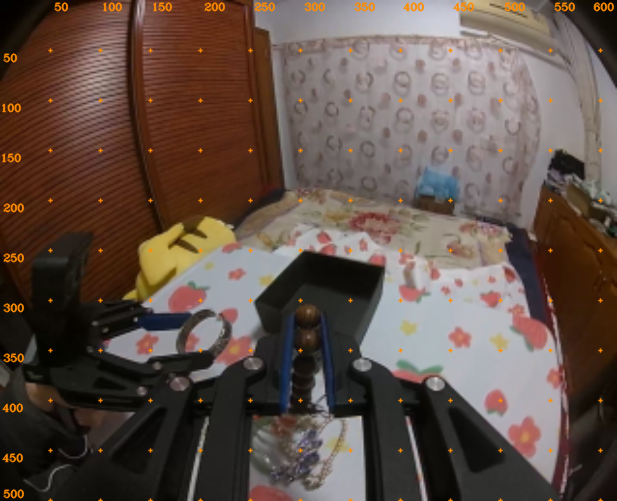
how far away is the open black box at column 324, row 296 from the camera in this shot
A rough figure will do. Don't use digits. Fourteen inches.
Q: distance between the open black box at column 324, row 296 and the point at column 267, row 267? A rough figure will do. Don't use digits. Five inches.
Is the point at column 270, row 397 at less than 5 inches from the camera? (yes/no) Yes.
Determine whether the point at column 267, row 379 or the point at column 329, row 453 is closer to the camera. The point at column 267, row 379.
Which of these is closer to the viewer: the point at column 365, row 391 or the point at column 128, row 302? The point at column 365, row 391.
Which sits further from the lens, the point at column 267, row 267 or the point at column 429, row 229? The point at column 429, row 229.
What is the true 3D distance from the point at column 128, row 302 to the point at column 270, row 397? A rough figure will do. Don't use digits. Nine inches.
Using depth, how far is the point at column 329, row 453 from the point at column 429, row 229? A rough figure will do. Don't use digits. Forty-five inches.
